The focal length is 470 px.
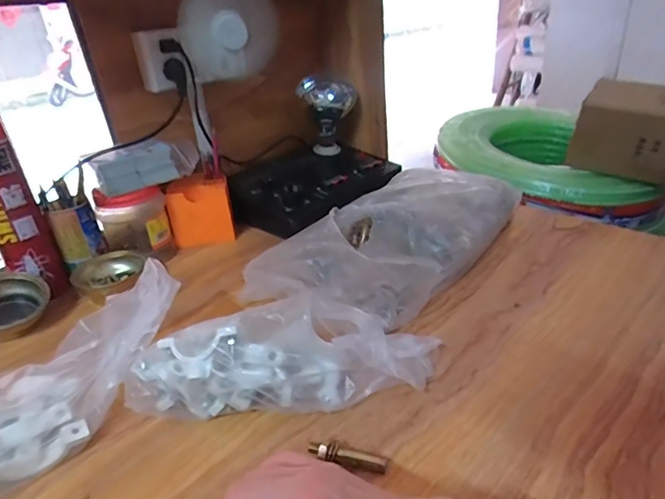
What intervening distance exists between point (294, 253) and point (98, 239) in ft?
1.050

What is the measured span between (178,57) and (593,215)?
0.801 m

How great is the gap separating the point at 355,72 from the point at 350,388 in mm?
713

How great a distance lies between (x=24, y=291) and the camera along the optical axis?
62.3 centimetres

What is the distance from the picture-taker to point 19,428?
41.4 cm

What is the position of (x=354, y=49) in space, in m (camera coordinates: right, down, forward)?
(0.044, -0.397, 0.933)

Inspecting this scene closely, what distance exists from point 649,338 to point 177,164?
656 mm

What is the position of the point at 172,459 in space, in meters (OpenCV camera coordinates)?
(-0.142, 0.186, 0.414)

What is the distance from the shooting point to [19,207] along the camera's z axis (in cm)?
60.5

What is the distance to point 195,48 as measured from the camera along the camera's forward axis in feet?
2.351

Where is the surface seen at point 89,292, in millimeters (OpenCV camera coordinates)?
(-338, 59, 651)

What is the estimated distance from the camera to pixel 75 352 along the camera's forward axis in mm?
449

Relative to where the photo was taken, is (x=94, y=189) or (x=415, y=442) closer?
(x=415, y=442)

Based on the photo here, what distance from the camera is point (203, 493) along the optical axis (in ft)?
1.257

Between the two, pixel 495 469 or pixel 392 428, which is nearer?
pixel 495 469

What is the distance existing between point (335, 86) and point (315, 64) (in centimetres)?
7.9

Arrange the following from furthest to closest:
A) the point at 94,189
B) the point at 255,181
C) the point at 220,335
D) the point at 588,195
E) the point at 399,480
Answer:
the point at 588,195
the point at 255,181
the point at 94,189
the point at 220,335
the point at 399,480

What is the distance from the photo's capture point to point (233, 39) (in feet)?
2.137

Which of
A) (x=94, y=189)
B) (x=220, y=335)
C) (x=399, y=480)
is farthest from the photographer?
(x=94, y=189)

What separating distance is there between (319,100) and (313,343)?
0.646 m

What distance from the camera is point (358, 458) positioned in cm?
38.9

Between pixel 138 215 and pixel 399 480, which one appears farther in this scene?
pixel 138 215

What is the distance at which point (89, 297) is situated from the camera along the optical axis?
25.81 inches
